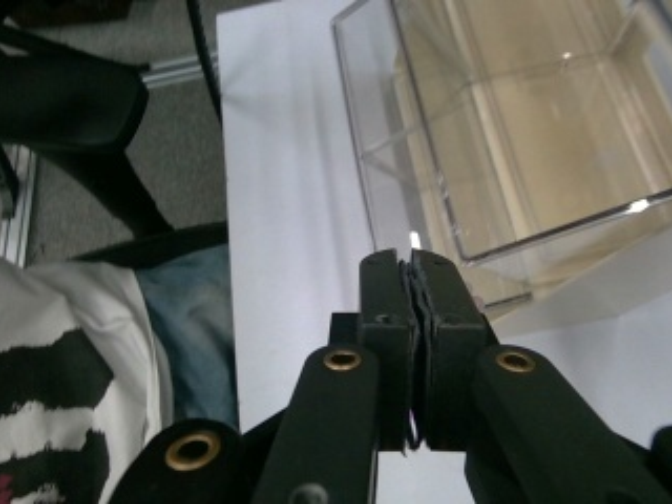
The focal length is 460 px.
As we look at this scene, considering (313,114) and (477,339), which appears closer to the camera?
(477,339)

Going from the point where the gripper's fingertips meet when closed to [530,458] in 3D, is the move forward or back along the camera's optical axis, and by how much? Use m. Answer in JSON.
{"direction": "back", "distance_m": 0.061}

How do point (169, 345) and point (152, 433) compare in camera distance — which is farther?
point (169, 345)

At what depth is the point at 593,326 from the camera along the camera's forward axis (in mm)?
338

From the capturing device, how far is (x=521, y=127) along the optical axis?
0.255m

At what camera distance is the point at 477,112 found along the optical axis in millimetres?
264

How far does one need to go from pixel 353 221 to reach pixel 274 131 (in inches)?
4.88

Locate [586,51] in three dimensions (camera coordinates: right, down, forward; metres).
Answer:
(0.147, -0.118, 0.259)

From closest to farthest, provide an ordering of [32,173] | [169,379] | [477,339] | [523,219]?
[477,339], [523,219], [169,379], [32,173]

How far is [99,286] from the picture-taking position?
515mm

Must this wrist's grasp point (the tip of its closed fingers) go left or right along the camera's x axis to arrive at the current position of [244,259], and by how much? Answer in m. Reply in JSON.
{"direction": "left", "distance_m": 0.093}

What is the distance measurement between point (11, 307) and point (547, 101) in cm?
47.8

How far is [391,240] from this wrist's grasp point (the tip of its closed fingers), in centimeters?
28.0

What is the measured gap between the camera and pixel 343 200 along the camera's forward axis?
40.7 centimetres

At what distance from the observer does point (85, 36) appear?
56.52 inches

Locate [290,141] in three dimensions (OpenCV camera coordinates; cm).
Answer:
(-4.2, -10.4, 43.4)

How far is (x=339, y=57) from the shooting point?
14.03 inches

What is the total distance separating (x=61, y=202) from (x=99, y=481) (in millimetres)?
1114

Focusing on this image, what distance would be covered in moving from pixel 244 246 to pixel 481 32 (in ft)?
0.823

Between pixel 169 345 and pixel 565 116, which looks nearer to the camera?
pixel 565 116

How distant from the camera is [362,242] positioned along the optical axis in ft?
1.284

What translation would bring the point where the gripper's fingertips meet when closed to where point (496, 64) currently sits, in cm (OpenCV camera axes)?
(8.3, -12.0, 15.8)

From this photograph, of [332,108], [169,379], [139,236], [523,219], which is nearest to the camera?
[523,219]

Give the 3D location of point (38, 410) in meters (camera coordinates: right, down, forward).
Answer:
(-0.265, 0.141, 0.417)

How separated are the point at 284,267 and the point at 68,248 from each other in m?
1.101

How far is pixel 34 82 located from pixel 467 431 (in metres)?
0.512

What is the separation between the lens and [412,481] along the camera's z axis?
1.065ft
